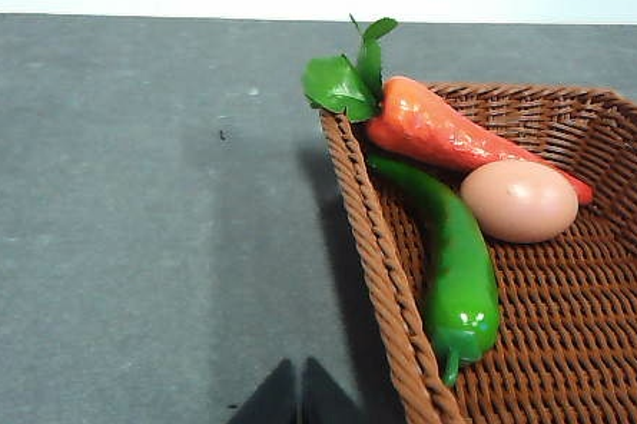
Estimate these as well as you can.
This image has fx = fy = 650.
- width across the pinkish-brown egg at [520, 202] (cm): 5.9
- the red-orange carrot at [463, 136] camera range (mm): 361
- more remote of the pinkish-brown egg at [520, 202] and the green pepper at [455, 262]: pinkish-brown egg
